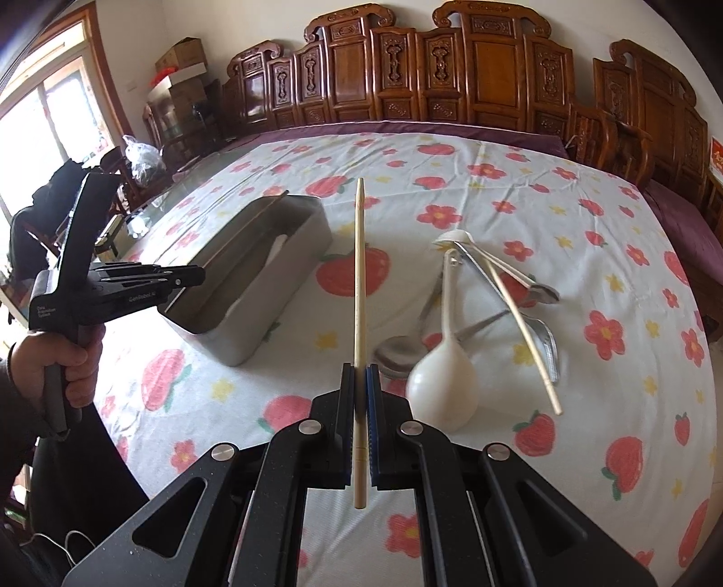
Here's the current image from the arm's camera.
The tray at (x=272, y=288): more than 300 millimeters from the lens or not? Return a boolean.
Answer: false
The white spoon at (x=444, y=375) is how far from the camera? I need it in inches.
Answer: Somewhere near 7.0 inches.
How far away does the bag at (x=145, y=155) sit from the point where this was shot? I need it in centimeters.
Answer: 126.2 centimeters from the camera.
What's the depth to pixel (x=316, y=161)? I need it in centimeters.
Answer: It's about 53.9 centimeters away.
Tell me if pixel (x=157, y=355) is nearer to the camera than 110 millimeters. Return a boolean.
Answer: false
